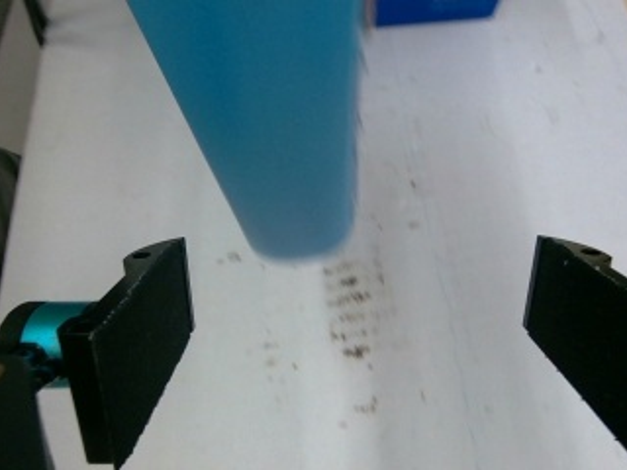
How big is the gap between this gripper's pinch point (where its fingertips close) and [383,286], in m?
0.175

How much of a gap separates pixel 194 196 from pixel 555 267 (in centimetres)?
26.3

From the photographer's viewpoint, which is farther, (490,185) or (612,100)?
(612,100)

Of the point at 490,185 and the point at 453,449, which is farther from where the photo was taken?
the point at 490,185

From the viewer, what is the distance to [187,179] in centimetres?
31.4

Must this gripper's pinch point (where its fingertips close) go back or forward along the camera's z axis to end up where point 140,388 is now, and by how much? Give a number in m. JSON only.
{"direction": "back", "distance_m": 0.036}

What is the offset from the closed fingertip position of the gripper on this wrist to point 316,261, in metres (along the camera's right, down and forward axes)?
(-0.007, 0.010, 0.177)

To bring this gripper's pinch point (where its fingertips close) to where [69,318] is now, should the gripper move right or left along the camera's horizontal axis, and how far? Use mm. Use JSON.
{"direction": "left", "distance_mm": 48}

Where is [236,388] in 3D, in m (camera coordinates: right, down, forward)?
(-0.048, 0.095, 0.262)

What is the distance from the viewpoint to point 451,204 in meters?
0.301

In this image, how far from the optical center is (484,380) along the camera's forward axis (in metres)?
0.259

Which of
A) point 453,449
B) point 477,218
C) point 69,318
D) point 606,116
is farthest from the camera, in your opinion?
point 606,116

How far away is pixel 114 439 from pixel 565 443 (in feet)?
0.877

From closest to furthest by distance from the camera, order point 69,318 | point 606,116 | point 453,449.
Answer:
point 69,318
point 453,449
point 606,116

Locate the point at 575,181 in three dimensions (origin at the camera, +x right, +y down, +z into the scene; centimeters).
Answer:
(18.8, -3.9, 30.4)

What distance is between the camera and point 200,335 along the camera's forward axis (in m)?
0.274

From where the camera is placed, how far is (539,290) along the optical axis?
9.3 centimetres

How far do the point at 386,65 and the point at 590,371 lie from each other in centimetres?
31.3

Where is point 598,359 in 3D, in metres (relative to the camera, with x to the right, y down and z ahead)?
(0.051, 0.022, 0.076)

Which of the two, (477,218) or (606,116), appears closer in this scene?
(477,218)

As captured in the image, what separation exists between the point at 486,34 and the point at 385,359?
279mm

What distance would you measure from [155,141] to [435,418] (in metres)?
0.275

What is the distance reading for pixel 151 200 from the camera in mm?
309

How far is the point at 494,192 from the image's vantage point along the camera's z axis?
0.994 ft

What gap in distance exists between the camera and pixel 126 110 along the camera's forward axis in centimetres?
33.7

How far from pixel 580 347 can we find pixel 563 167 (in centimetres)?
27.3

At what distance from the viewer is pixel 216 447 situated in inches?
9.89
